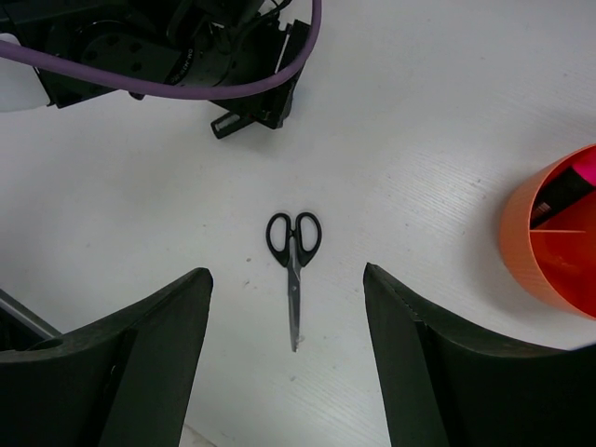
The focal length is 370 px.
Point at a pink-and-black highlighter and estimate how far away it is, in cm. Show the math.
Position in the image: (574, 183)
Edges: (555, 177), (573, 203)
Size in pixels = sqrt((573 - 555)^2 + (203 - 177)^2) = 32 px
Real size ≈ 2.6 cm
Distance from the camera = focal length * real size / size in pixels = 370 * 2.6 / 32 = 30.1 cm
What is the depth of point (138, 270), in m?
0.46
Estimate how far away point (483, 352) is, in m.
0.06
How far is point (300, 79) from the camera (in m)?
0.44
